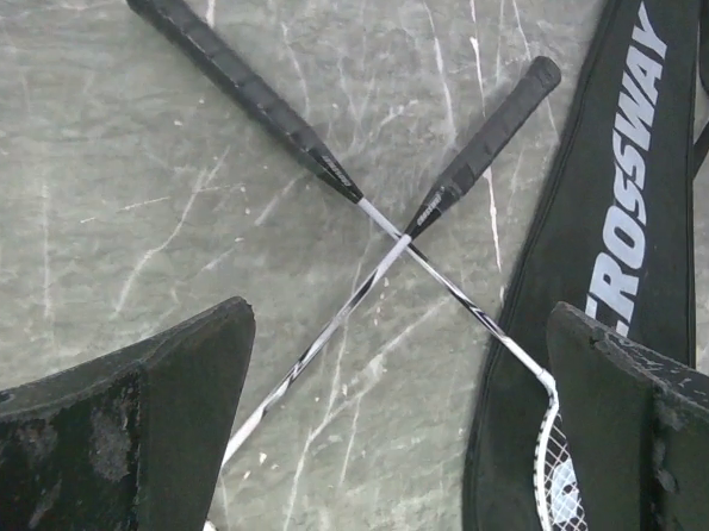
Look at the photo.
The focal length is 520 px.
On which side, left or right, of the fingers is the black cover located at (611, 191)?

Right

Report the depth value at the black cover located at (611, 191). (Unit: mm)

Approx. 481 millimetres

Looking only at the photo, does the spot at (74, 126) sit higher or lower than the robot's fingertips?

Higher

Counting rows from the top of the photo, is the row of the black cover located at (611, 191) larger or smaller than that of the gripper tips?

Smaller

